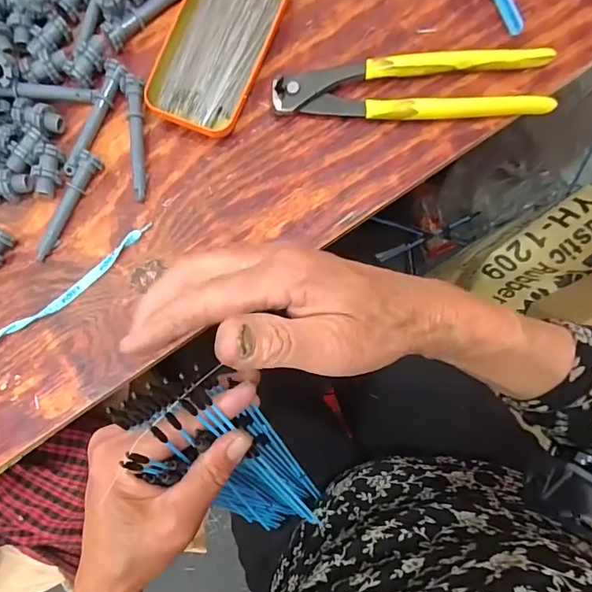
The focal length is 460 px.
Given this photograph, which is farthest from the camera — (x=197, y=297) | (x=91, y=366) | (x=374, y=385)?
(x=374, y=385)

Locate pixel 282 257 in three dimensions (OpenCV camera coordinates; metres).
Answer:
(-0.007, -0.017, 0.220)

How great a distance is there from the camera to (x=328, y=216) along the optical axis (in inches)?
15.01

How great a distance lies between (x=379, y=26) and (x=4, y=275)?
36.7 cm

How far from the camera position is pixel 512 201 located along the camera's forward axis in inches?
43.65

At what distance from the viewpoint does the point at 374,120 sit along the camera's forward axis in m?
0.394

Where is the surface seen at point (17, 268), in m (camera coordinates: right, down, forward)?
(-0.236, -0.024, 0.375)

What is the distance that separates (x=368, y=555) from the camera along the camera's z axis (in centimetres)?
32.7

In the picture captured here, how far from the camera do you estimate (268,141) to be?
392mm

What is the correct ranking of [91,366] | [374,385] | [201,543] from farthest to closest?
[201,543] → [374,385] → [91,366]

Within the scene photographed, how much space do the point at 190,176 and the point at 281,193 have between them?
0.076 metres

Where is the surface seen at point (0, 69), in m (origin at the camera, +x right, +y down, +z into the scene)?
(-0.236, -0.179, 0.372)

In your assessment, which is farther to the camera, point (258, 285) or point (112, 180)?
point (112, 180)

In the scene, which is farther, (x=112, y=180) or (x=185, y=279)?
(x=112, y=180)

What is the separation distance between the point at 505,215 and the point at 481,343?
966 mm

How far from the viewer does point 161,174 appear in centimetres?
38.7

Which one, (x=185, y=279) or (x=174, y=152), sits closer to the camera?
(x=185, y=279)

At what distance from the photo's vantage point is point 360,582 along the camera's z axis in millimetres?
292

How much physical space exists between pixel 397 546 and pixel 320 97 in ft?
1.130

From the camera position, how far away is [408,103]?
0.382 metres

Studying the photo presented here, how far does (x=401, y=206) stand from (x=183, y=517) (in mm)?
1024

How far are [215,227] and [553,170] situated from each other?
95.1 centimetres

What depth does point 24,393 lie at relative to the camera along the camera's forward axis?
35.3 centimetres
